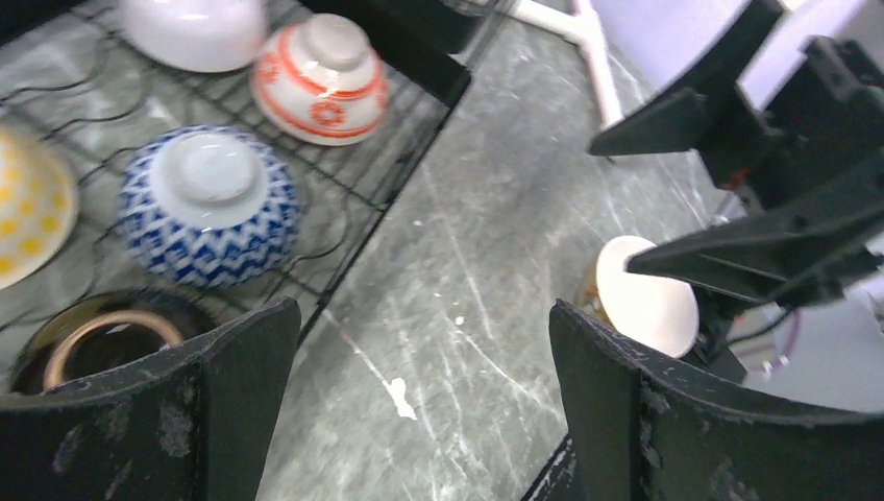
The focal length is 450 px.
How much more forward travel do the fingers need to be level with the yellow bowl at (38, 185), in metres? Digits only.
0.108
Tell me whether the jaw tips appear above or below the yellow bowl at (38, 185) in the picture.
below
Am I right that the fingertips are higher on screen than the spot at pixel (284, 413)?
yes
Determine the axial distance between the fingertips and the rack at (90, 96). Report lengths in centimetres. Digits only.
21.9
